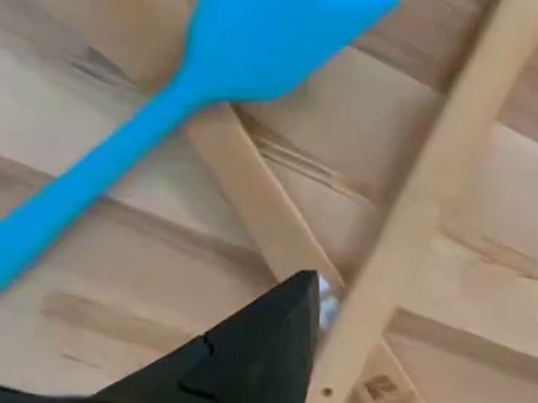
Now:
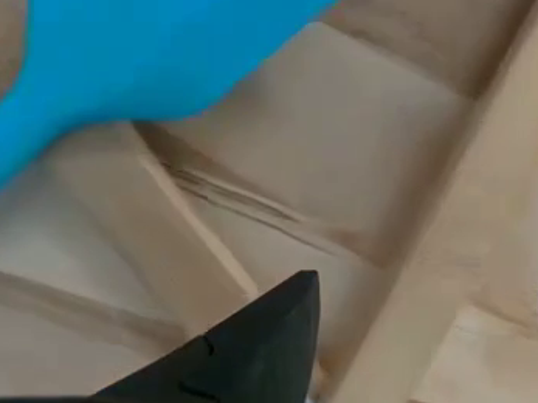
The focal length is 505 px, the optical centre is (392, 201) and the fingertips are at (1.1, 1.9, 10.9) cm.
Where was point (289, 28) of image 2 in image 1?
[332, 49]
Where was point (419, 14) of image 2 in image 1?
[409, 40]
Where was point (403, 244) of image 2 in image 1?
[394, 193]
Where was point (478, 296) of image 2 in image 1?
[449, 231]
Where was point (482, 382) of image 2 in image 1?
[454, 297]
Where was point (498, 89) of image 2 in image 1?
[457, 86]
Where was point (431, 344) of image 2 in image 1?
[415, 267]
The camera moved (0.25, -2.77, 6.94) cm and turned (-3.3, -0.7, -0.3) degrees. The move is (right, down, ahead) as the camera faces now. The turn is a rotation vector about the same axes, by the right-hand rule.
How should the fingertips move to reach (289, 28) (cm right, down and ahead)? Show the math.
In image 1: (332, 49)
Lens distortion: small
With the camera's turn undone = (332, 49) rotated by (3.3, 0.7, 0.3) degrees = (338, 17)
Parallax in x = 338 − 289 = 49 px
Pixels from centre = 338 − 392 = -54 px
Depth = (focal length × move right − pixels from centre × move ahead) / parallax = (505 × 0.25 − (-54) × 6.94) / 49 = (126.25 − (-374.76)) / 49 = 501.01 / 49 = 10.2 cm
Right of the camera = (x − centre x) × depth / focal length = (289 − 392) × 10.2 / 505 = -2.1 cm
Down from the camera = (y − centre y) × depth / focal length = (28 − 201) × 10.2 / 505 = -3.5 cm
Offset = (right, down, depth) − fingertips = (-2.1, -3.5, 10.2) − (1.1, 1.9, 10.9) = (-3.2, -5.4, -0.7) cm
Would the fingertips close on that exact spot? no
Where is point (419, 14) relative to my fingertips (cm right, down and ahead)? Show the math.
In image 1: (409, 40)
Lens distortion: small
With the camera's turn undone = (409, 40) rotated by (3.3, 0.7, 0.3) degrees = (417, 7)
Parallax in y = 7 − 14 = -7 px, too small to triangulate
Depth ≈ 11.7 cm
Right of the camera = (x − centre x) × depth / focal length = (419 − 392) × 11.7 / 505 = 0.6 cm
Down from the camera = (y − centre y) × depth / focal length = (14 − 201) × 11.7 / 505 = -4.3 cm
Offset = (right, down, depth) − fingertips = (0.6, -4.3, 11.7) − (1.1, 1.9, 10.9) = (-0.5, -6.2, 0.8) cm
Would the fingertips close on that exact spot? no
